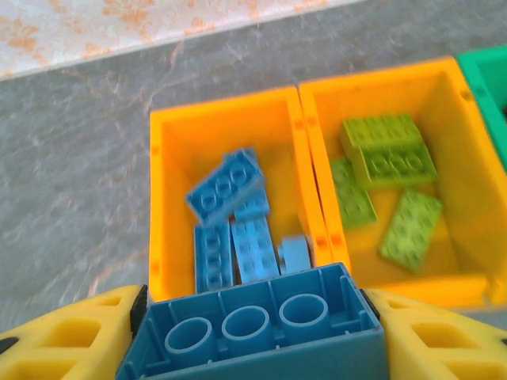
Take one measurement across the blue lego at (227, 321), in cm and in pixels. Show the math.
Actual size ≈ 5.3 cm
Edges: (142, 321), (379, 321)
Apparent size = 379 - 142 = 237 px
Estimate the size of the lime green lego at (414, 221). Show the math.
Actual size ≈ 6.4 cm
Edges: (397, 264), (425, 196)
Apparent size = √((425 - 397)² + (264 - 196)²) = 74 px
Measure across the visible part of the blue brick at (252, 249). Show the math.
Actual size ≈ 3.1 cm
Edges: (236, 253), (272, 245)
Apparent size = √((272 - 236)² + (253 - 245)²) = 37 px
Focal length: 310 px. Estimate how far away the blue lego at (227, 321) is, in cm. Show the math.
Depth = focal length · actual size / apparent size = 310 · 5.3 / 237 = 6.9 cm
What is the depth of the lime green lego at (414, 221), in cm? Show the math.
Depth = focal length · actual size / apparent size = 310 · 6.4 / 74 = 26.8 cm
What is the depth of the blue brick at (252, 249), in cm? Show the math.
Depth = focal length · actual size / apparent size = 310 · 3.1 / 37 = 26.0 cm
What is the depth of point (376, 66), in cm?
32.9
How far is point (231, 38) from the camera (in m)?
0.368
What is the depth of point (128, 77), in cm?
36.8
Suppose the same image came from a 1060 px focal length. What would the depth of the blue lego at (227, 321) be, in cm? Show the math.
Depth = focal length · actual size / apparent size = 1060 · 5.3 / 237 = 23.7 cm
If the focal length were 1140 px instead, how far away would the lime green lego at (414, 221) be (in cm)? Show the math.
Depth = focal length · actual size / apparent size = 1140 · 6.4 / 74 = 98.6 cm
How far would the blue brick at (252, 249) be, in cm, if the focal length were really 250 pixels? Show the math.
Depth = focal length · actual size / apparent size = 250 · 3.1 / 37 = 20.9 cm
